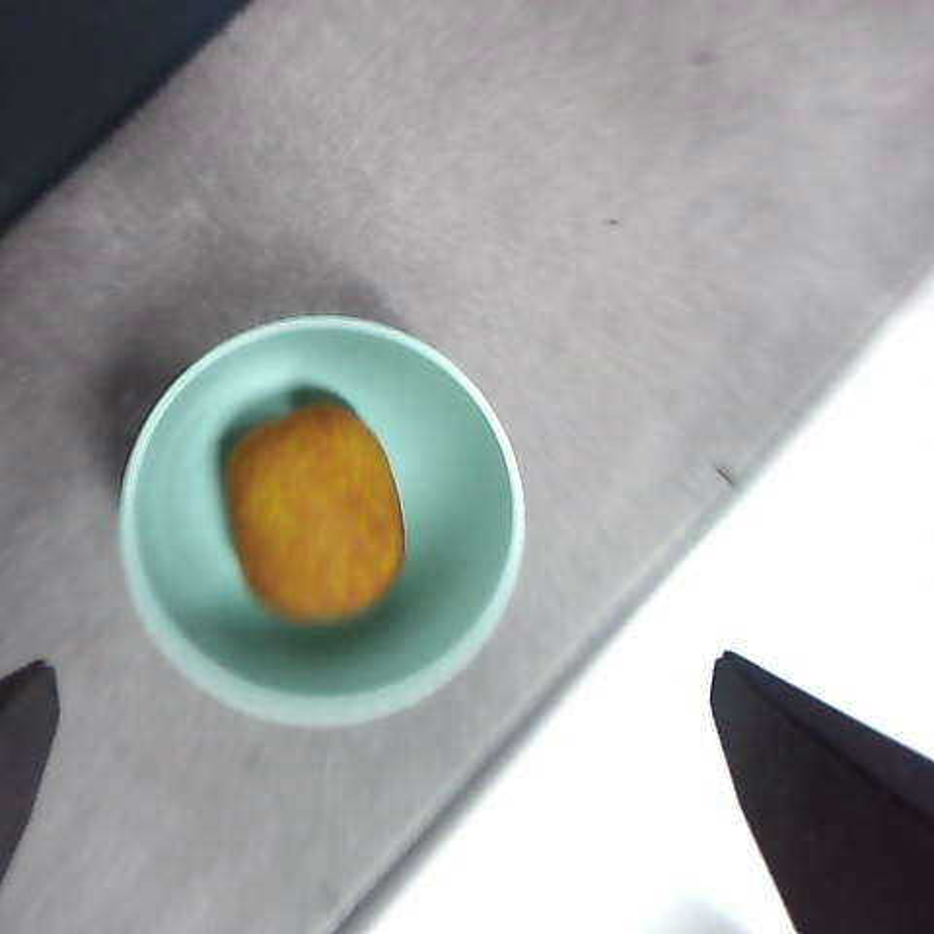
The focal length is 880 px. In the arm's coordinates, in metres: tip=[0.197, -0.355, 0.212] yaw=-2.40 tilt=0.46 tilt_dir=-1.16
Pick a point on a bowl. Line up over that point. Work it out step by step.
Bowl: at (170, 584)
Going straight down, the gripper lands at: (315, 600)
Offset right in the picture ~ -0.044 m
Offset up in the picture ~ 0.007 m
Picture right, in the arm's axes = (cos(yaw), sin(yaw)) = (cos(-2.40), sin(-2.40)) = (-0.737, -0.675)
Picture up, in the arm's axes = (-sin(yaw), cos(yaw)) = (0.675, -0.737)
Move = offset right * picture right + offset up * picture up = -0.044 * (-0.737, -0.675) + 0.007 * (0.675, -0.737) = (0.037, 0.025) m
Target = tip + move = (0.197, -0.355) + (0.037, 0.025) = (0.234, -0.330) m
Length of the move = sqrt(0.037**2 + 0.025**2) = 0.045 m
Lined up before moving (within 0.02 m)? 0.045 >= 0.02, so no
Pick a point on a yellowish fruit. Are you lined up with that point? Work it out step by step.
Yellowish fruit: at (314, 510)
Going straight down, the gripper lands at: (315, 600)
Offset right in the picture ~ -0.001 m
Offset up in the picture ~ 0.029 m
Picture right, in the arm's axes = (cos(yaw), sin(yaw)) = (cos(-2.40), sin(-2.40)) = (-0.737, -0.675)
Picture up, in the arm's axes = (-sin(yaw), cos(yaw)) = (0.675, -0.737)
Move = offset right * picture right + offset up * picture up = -0.001 * (-0.737, -0.675) + 0.029 * (0.675, -0.737) = (0.020, -0.021) m
Target = tip + move = (0.197, -0.355) + (0.020, -0.021) = (0.217, -0.376) m
Length of the move = sqrt(0.020**2 + (-0.021)**2) = 0.029 m
Lined up (within 0.02 m)? 0.029 >= 0.02, so no
